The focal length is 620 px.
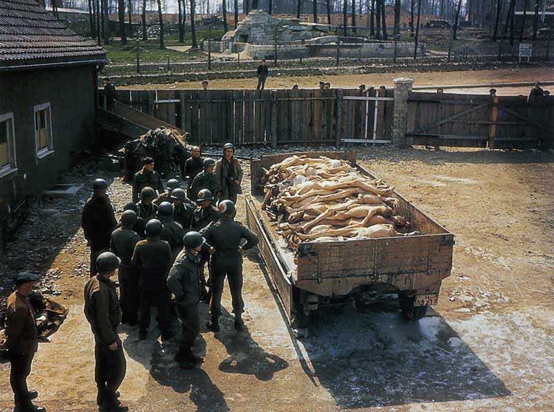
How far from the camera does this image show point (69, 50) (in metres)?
15.5

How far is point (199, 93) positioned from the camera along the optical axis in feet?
64.5

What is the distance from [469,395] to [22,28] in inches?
472

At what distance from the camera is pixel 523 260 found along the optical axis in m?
11.0

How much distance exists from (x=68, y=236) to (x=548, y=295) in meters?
8.46

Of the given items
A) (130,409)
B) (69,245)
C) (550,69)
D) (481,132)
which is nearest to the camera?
(130,409)

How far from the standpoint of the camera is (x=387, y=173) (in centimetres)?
1731

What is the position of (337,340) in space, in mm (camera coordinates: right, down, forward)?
(779, 1732, 8023)

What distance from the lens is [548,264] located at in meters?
10.9

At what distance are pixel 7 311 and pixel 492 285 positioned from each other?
7.20 metres

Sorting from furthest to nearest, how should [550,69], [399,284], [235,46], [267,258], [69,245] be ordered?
[235,46] > [550,69] > [69,245] > [267,258] > [399,284]

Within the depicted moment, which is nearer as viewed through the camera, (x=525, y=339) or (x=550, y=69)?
(x=525, y=339)

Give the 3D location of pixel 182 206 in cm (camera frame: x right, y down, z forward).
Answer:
(-141, 1, 934)

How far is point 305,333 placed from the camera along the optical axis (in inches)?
316

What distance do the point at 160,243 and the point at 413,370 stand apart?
341 centimetres

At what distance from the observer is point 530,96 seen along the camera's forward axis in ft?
65.3

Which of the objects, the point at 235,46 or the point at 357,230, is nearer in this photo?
the point at 357,230

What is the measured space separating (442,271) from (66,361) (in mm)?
4712

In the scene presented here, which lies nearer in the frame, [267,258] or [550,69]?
[267,258]

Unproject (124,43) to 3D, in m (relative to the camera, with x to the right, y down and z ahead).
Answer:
(-14.59, -15.52, 59.62)

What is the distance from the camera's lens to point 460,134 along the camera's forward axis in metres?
20.2

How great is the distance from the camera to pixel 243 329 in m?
8.39

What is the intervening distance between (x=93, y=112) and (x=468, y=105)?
1167 cm
